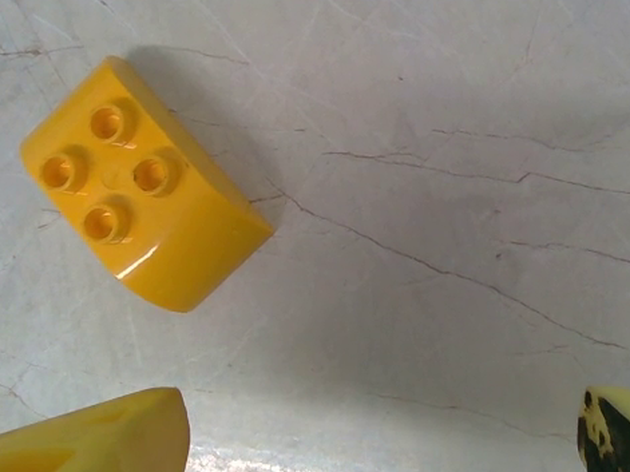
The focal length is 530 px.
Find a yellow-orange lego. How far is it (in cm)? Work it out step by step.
Pixel: (158, 211)
Endpoints: (63, 103), (220, 282)
Size in pixels = sqrt((220 - 63)^2 + (282 - 103)^2) = 238 px
Real size: about 5.8 cm
Depth = focal length * real size / size in pixels = 530 * 5.8 / 238 = 12.9 cm
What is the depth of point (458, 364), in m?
0.130
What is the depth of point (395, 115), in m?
0.134
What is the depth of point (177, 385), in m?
0.138
